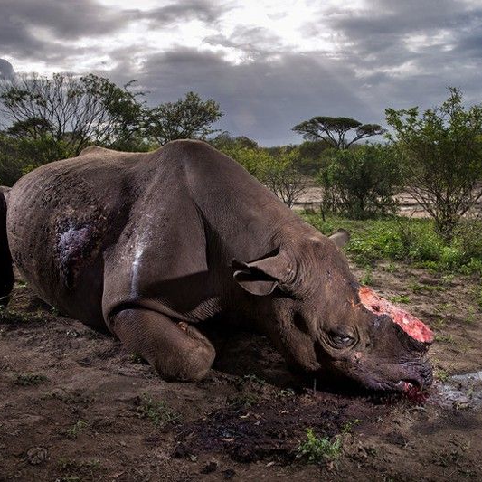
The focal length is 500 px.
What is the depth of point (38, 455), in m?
3.004
